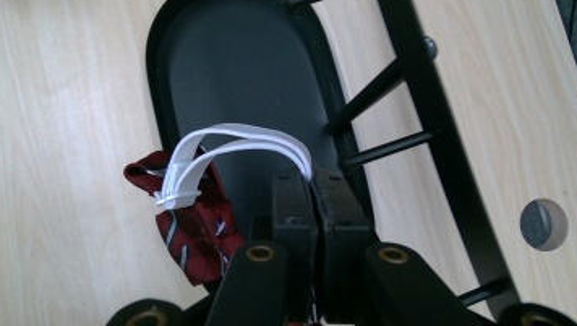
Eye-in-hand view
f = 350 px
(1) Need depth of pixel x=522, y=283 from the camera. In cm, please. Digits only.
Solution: 33.6
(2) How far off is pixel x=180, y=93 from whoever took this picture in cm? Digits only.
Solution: 31.1
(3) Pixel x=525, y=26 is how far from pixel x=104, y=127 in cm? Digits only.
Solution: 41.8
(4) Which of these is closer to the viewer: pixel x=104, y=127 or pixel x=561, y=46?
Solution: pixel x=104, y=127
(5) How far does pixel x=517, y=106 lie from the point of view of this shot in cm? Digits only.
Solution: 35.6
